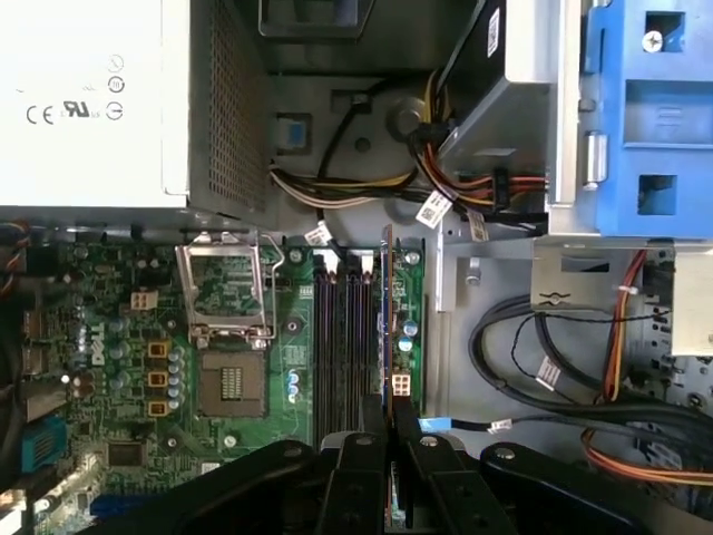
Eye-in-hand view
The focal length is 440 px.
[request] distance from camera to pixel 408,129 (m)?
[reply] Close to 0.278 m.
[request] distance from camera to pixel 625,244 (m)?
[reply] Close to 0.147 m.
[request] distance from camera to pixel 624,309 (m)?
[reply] Close to 0.225 m.
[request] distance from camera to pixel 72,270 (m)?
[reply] Close to 0.267 m.
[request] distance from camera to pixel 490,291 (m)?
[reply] Close to 0.287 m.
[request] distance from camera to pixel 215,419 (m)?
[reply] Close to 0.275 m.
